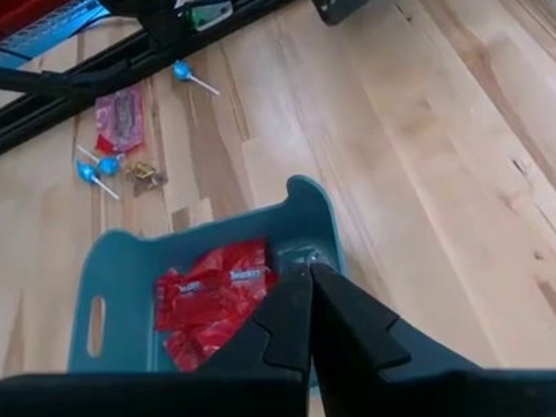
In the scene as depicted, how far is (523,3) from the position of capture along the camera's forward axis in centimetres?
39.9

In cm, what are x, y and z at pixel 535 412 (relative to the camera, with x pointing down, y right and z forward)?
(1.6, 2.1, 3.5)

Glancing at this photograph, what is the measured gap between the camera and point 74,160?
53.9cm

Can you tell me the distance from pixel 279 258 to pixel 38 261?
0.954 ft

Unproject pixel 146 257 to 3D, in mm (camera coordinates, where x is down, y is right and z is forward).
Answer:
(42, -114, 378)

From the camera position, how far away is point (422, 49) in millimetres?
419

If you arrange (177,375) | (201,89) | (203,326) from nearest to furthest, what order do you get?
1. (177,375)
2. (203,326)
3. (201,89)

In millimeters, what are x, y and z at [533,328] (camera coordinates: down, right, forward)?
(78, 165, 283)

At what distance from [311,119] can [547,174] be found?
0.206 meters

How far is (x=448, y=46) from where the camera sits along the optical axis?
40.8 cm

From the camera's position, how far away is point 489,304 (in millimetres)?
299

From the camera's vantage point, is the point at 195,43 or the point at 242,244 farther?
the point at 195,43

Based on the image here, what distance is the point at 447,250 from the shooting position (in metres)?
0.325

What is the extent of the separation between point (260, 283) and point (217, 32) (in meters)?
0.337

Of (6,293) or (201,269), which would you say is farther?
(6,293)

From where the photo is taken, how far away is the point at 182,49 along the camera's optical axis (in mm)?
539

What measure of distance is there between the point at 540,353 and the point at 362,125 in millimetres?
227

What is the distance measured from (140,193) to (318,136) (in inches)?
7.88

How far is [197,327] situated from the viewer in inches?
13.89

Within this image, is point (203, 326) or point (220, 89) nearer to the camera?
point (203, 326)

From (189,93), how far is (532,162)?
0.363 m

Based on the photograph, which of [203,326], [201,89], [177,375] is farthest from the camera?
[201,89]

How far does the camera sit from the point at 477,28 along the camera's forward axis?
1.330 feet
